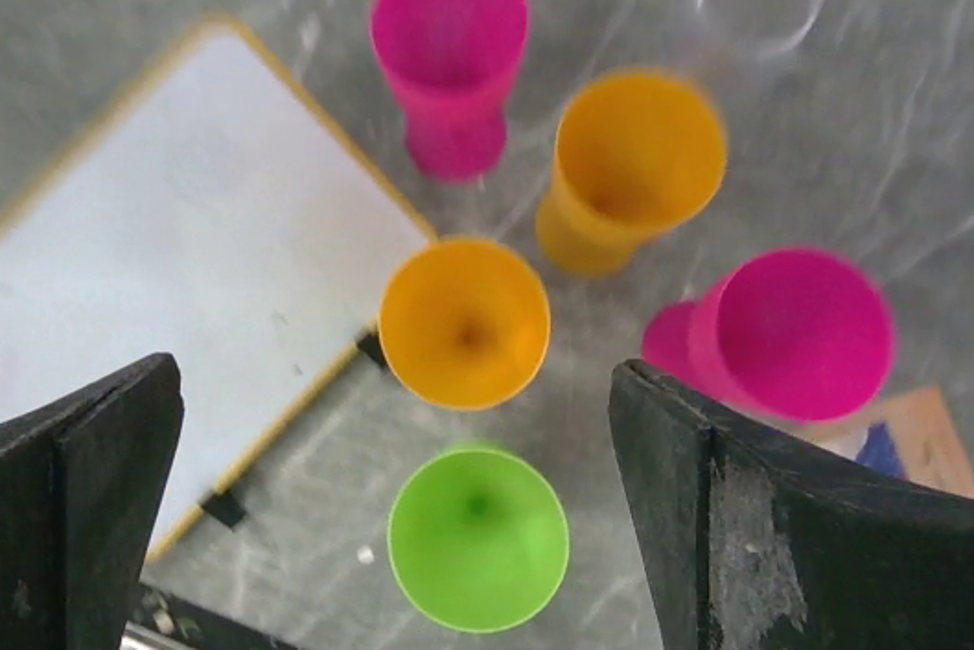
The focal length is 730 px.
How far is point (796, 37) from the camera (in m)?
0.353
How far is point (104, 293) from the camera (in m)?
0.428
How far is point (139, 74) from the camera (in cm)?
56.2
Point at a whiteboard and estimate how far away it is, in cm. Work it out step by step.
Pixel: (214, 231)
Edges: (32, 189), (272, 436)
Span in the image = sqrt((272 - 32)^2 + (436 - 189)^2) = 344 px
Real span: about 21.1 cm
Depth = focal length * real span / span in the image = 730 * 21.1 / 344 = 44.8 cm
